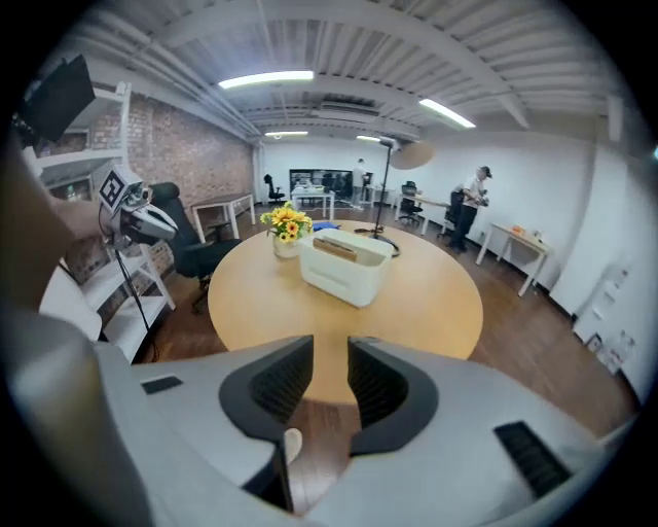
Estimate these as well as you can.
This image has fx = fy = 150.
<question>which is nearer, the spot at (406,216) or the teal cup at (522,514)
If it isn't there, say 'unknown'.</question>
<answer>unknown</answer>
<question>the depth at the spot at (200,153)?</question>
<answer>~1.99 meters.</answer>
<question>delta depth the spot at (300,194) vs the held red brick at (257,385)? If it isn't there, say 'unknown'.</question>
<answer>unknown</answer>
